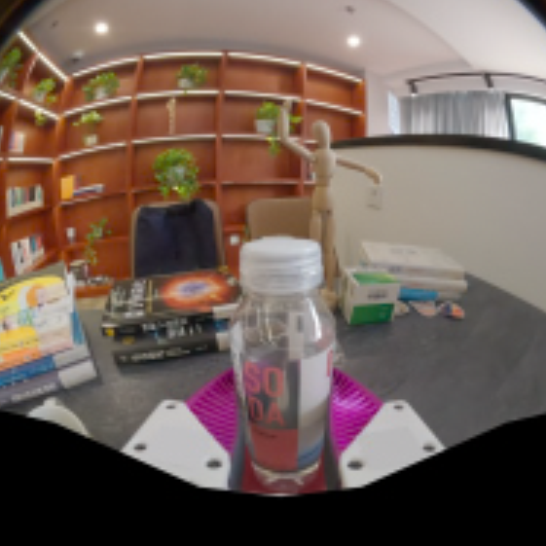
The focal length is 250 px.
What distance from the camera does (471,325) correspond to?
0.369 meters

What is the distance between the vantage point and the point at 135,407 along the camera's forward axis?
0.754 feet

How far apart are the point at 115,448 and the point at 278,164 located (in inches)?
95.74

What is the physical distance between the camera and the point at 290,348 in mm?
89

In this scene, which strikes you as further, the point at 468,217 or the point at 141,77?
the point at 141,77

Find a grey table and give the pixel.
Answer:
[465, 348]

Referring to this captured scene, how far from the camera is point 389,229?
0.927 meters

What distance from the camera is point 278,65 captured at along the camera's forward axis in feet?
6.193

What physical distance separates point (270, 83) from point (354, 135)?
104.9cm

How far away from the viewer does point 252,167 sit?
2.201 metres

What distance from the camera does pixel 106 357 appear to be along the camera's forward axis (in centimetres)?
29.9

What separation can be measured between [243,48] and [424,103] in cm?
204.4

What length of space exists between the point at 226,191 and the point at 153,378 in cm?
212.7

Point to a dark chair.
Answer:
(176, 237)

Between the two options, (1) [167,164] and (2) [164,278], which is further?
(1) [167,164]

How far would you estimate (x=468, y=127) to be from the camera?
5.236 ft

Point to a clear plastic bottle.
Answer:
[284,363]

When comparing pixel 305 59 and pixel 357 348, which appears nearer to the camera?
pixel 357 348

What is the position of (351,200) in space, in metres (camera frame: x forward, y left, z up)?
(1.119, -0.367, 0.340)

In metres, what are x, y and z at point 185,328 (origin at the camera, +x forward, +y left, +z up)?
(0.341, 0.124, -0.079)
